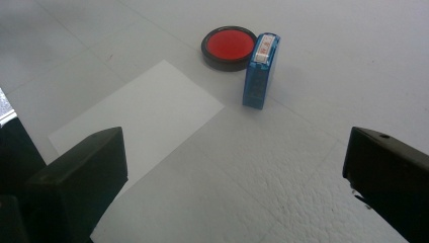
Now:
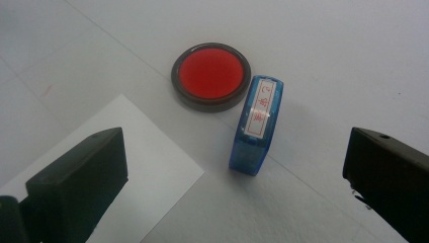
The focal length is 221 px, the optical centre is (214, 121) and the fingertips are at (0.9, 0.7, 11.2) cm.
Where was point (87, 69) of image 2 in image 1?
[138, 44]
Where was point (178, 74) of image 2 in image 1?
[206, 45]
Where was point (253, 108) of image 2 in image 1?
[259, 47]
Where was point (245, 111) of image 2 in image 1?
[254, 51]
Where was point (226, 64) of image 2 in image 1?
[240, 39]
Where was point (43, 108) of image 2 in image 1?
[107, 68]
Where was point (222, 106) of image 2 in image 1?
[238, 65]
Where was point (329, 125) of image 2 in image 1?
[318, 80]
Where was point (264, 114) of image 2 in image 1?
[267, 49]
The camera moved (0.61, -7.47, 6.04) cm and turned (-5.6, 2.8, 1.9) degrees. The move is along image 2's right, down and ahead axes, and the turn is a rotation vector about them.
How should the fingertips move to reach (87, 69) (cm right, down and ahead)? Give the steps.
Same point in image 1: (138, 44)
Lens distortion: small
Corrected for the turn = (138, 44) rotated by (5.6, -2.8, -1.9) degrees = (119, 20)
Disparity in y = 20 - 69 = -49 px
Pixels from centre = 20 - 121 = -101 px
Depth = (focal length · move down - pixels from centre · move ahead) / disparity = (221 · (-7.47) - (-101) · 6.04) / (-49) = (-1650.87 - (-610.04)) / (-49) = -1040.83 / (-49) = 21.2 cm
Right of the camera = (x - centre x) · depth / focal length = (87 - 214) · 21.2 / 221 = -12.2 cm
Down from the camera = (y - centre y) · depth / focal length = (69 - 121) · 21.2 / 221 = -5.0 cm
From the fingertips = (right, down, depth) - fingertips = (-12.2, -5.0, 21.2) - (0.9, 0.7, 11.2) = (-13.1, -5.7, 10.0) cm
Would closing now pinch that exact spot? no
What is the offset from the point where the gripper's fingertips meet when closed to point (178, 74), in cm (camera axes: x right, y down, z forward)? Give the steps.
Same point in image 1: (206, 45)
Lens distortion: small
Corrected for the turn = (206, 45) rotated by (5.6, -2.8, -1.9) degrees = (192, 20)
Disparity in y = 20 - 74 = -54 px
Pixels from centre = 20 - 121 = -101 px
Depth = (focal length · move down - pixels from centre · move ahead) / disparity = (221 · (-7.47) - (-101) · 6.04) / (-54) = (-1650.87 - (-610.04)) / (-54) = -1040.83 / (-54) = 19.3 cm
Right of the camera = (x - centre x) · depth / focal length = (178 - 214) · 19.3 / 221 = -3.1 cm
Down from the camera = (y - centre y) · depth / focal length = (74 - 121) · 19.3 / 221 = -4.1 cm
From the fingertips = (right, down, depth) - fingertips = (-3.1, -4.1, 19.3) - (0.9, 0.7, 11.2) = (-4.0, -4.8, 8.1) cm
Would closing now pinch that exact spot? no
